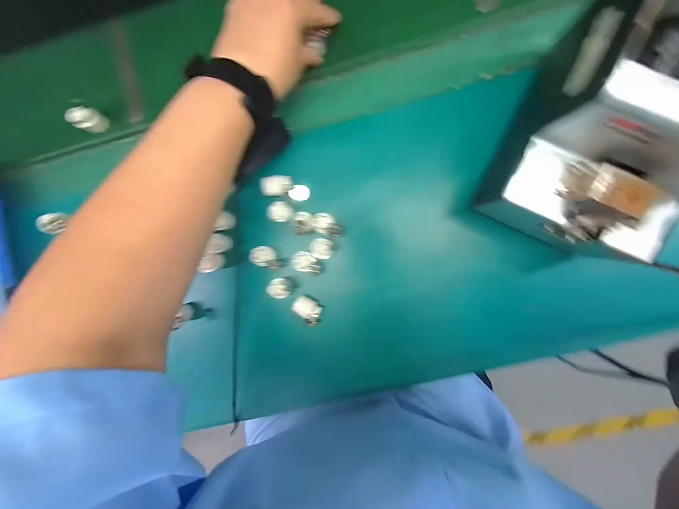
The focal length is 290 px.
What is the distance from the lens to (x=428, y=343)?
0.442 m

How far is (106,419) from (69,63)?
5.649 feet

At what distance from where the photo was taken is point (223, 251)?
319 mm

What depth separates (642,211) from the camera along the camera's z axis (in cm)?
20.9

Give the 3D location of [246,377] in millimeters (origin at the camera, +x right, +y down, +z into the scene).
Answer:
(-114, 152, 357)

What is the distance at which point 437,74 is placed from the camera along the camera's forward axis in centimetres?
32.0

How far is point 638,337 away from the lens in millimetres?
298

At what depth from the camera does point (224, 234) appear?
31.4cm

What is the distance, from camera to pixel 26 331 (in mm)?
163

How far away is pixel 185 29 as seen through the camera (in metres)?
0.389

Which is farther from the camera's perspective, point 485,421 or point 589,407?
point 589,407

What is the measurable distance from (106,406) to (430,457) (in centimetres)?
20.6

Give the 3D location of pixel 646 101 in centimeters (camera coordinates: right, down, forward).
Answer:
(17.3, -8.6, 16.3)

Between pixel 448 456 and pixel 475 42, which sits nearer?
pixel 448 456

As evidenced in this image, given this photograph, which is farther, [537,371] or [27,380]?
[537,371]

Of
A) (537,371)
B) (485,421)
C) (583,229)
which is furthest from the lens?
(537,371)

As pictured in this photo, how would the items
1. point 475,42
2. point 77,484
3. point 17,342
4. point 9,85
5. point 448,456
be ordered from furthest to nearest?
point 9,85 → point 475,42 → point 448,456 → point 17,342 → point 77,484

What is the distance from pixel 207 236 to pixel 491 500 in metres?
0.274

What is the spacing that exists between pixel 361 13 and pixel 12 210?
53.5 cm

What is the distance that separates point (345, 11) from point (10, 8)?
4.692 feet

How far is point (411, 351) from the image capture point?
17.49 inches

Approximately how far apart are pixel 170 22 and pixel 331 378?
0.526 m

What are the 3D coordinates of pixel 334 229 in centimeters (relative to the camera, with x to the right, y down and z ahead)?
(-0.5, -2.5, 29.1)
